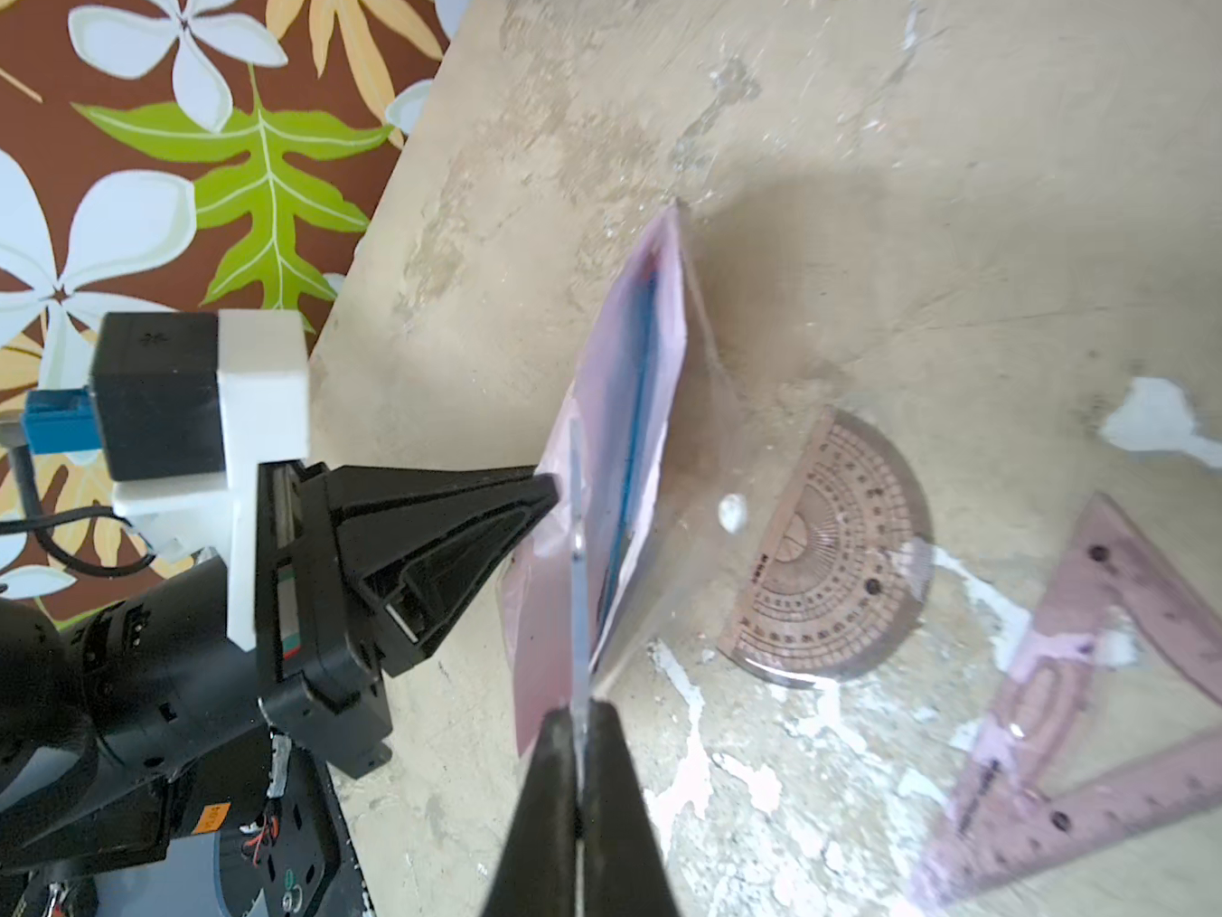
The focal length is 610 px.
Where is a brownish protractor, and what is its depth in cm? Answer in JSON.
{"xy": [823, 553], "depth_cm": 22.2}
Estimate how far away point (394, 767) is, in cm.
35.8
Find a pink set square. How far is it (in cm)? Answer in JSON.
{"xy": [1116, 703], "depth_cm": 16.2}
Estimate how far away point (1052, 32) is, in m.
0.21
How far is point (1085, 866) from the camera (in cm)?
15.8
